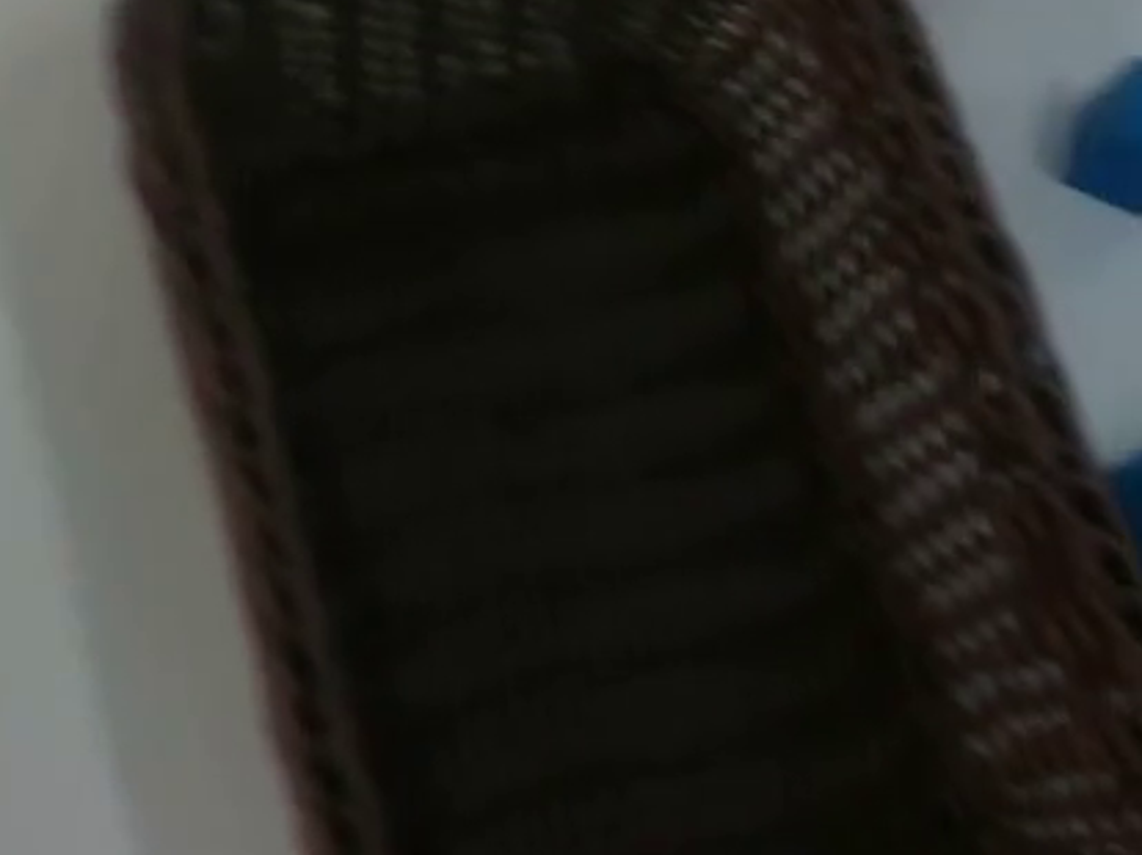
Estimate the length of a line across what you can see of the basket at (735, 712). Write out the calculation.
Physical size ≈ 19.0 cm
Opposite edges: (256, 622), (1072, 418)
Size in the image = √((1072 − 256)² + (622 − 418)²) = 841 px
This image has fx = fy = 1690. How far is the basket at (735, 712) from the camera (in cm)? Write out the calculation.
Distance from the camera = focal length × physical size ÷ size in the image = 1690 × 19.0 ÷ 841 = 38.2 cm
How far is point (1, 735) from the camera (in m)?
0.380
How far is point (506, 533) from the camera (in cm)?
40.7
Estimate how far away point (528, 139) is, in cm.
44.5
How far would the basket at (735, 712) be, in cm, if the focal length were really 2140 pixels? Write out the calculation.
Distance from the camera = focal length × physical size ÷ size in the image = 2140 × 19.0 ÷ 841 = 48.3 cm
